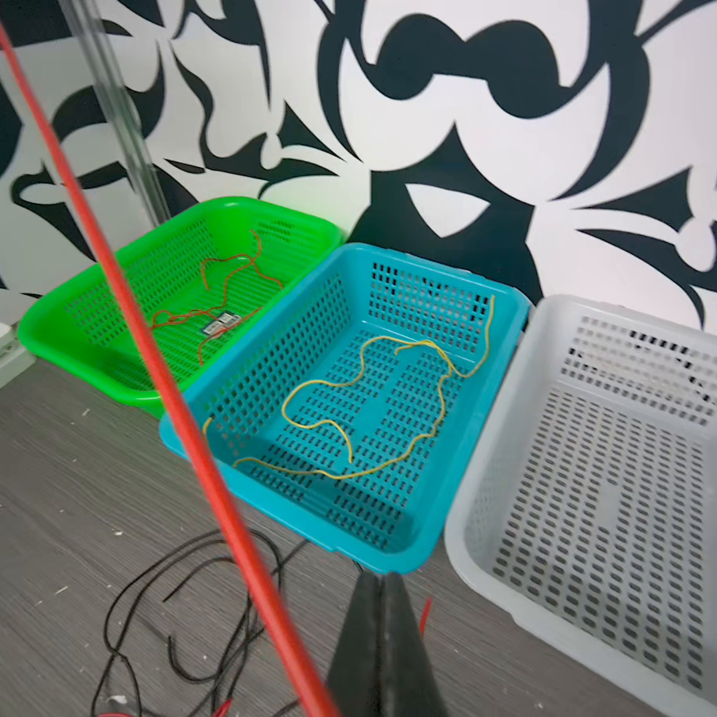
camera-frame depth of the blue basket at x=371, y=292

57.0 cm

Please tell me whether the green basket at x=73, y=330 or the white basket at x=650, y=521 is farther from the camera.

the green basket

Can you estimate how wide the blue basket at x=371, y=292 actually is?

25.6 cm

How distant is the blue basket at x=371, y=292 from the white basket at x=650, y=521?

40.7 cm

